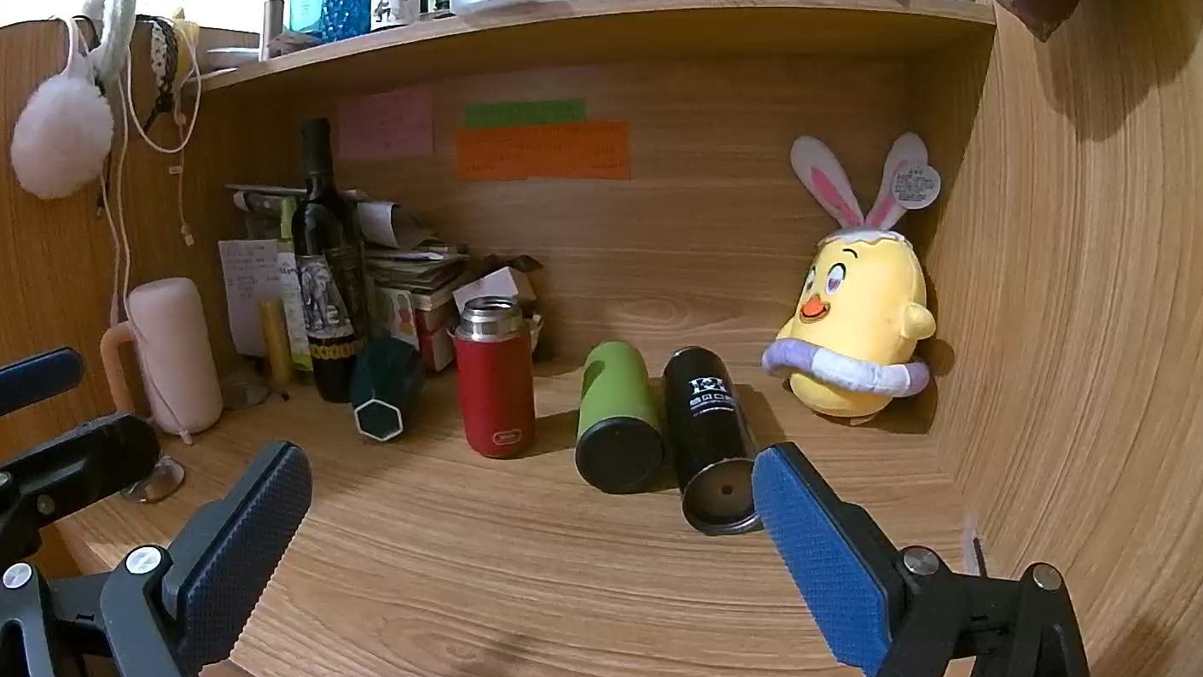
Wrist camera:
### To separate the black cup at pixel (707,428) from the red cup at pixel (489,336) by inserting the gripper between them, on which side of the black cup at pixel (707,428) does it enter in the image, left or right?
left

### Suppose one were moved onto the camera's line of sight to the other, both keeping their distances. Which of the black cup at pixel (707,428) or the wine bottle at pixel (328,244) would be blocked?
the wine bottle

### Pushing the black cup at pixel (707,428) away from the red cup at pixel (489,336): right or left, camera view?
right

